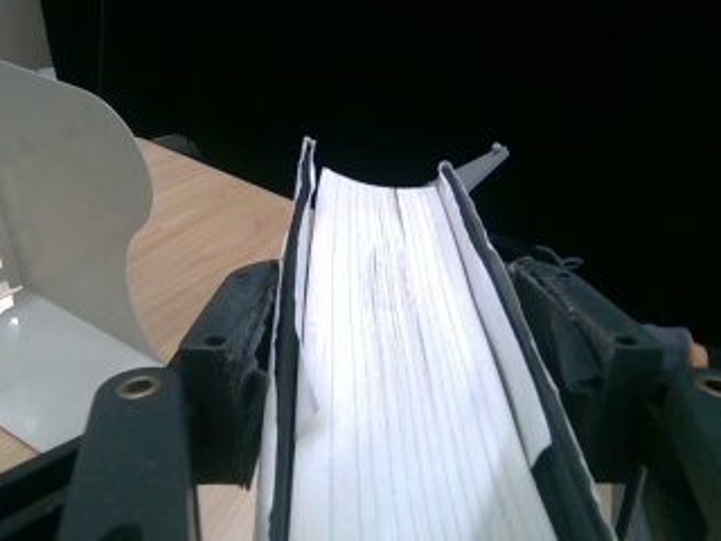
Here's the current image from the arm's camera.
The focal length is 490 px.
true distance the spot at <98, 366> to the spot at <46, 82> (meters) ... 0.173
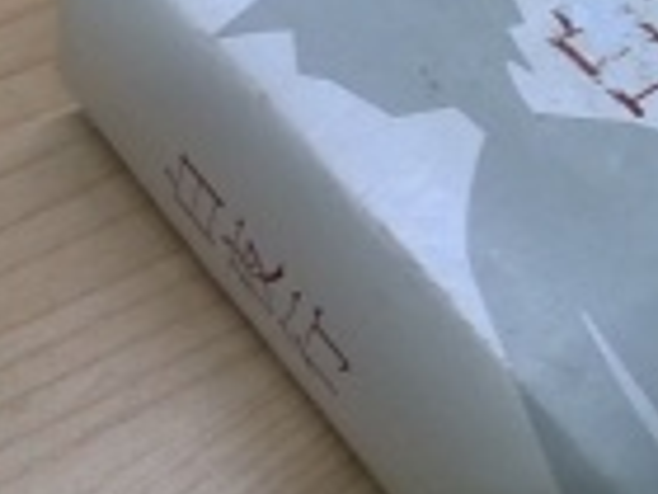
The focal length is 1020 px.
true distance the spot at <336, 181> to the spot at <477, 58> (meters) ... 0.030
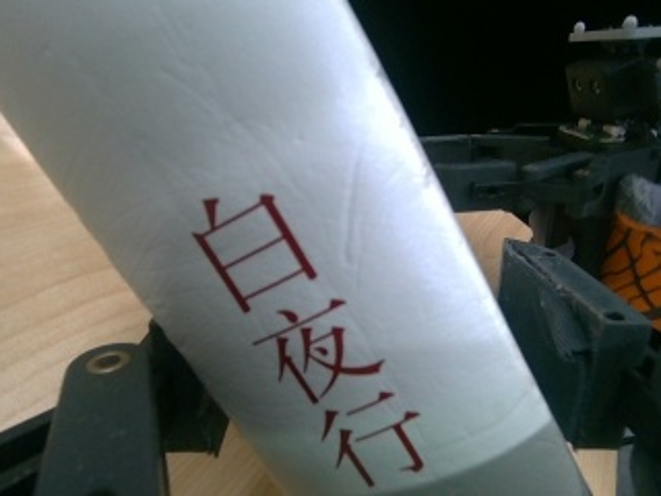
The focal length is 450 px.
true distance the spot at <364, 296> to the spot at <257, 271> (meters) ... 0.015
